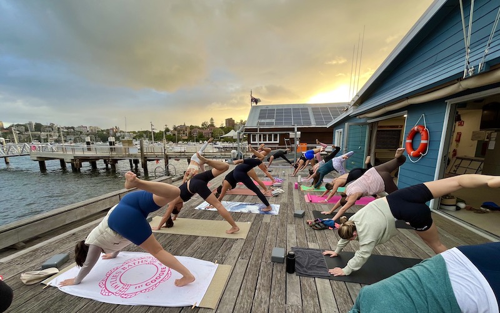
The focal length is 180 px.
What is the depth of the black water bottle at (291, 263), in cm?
226.0
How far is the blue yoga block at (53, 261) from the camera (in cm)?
243.8
